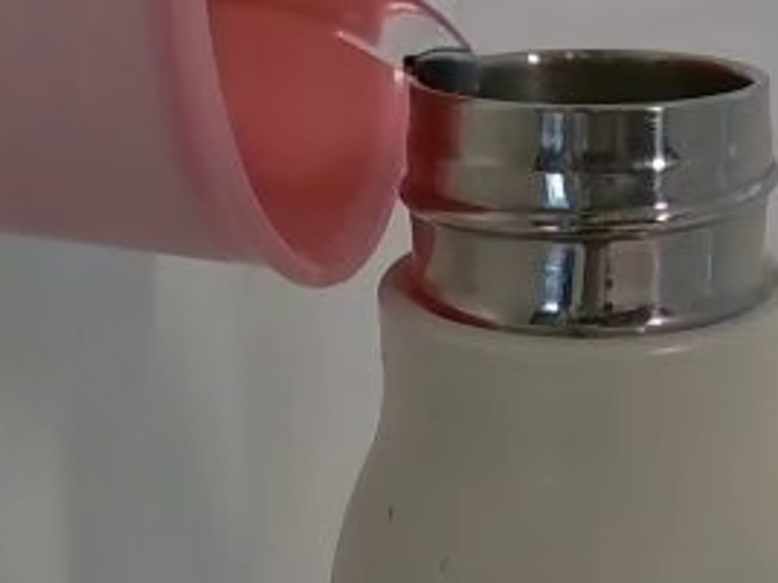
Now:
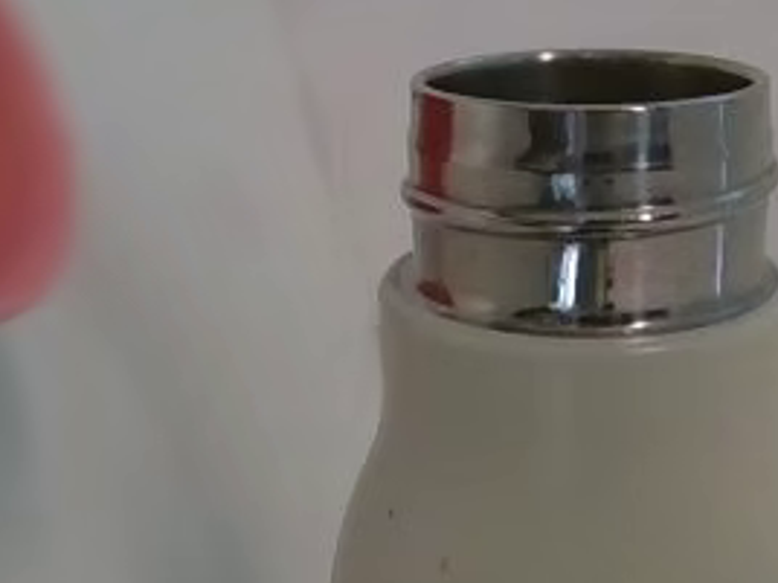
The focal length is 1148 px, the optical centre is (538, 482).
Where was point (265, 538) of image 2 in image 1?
[296, 500]
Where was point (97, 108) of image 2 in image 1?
hidden
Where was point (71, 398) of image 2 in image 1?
[187, 309]
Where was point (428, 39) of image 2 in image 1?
hidden
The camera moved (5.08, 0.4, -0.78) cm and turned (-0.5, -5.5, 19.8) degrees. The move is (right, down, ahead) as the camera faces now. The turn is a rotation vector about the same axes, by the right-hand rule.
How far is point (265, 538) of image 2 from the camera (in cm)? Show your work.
In image 1: (296, 500)
Lens distortion: small
With the camera's turn undone = (296, 500) rotated by (0.5, 5.5, -19.8) degrees = (425, 551)
Shift in x = 425 - 265 = 160 px
Pixels from centre = 425 - 538 = -113 px
Depth = (focal length * move right - pixels from centre * move ahead) / shift = (1148 * 5.08 - (-113) * (-0.78)) / 160 = (5831.84 - 88.14) / 160 = 5743.7 / 160 = 35.9 cm
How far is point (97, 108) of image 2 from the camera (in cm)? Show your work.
In image 1: hidden, so can't triangulate
Depth ~ 33.8 cm
